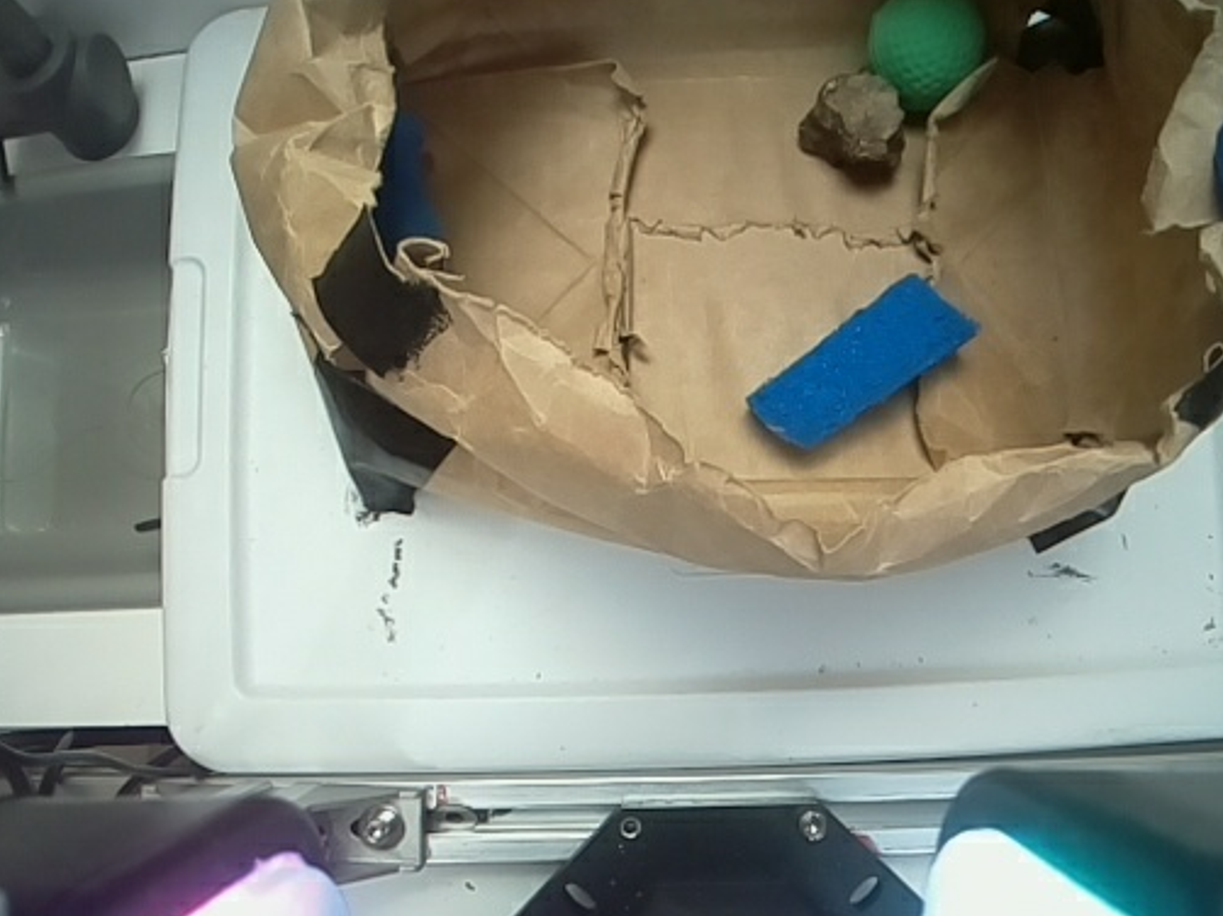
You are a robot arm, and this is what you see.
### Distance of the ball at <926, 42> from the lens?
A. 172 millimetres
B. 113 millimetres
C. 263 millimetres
C

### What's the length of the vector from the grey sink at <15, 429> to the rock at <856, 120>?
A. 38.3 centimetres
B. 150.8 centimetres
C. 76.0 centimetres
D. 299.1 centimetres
A

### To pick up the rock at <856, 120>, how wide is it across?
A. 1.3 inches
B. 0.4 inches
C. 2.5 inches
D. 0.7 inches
A

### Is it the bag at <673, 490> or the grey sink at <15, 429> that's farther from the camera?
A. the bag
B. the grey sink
B

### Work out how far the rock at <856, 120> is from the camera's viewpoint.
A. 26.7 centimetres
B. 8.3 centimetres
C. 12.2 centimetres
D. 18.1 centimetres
A

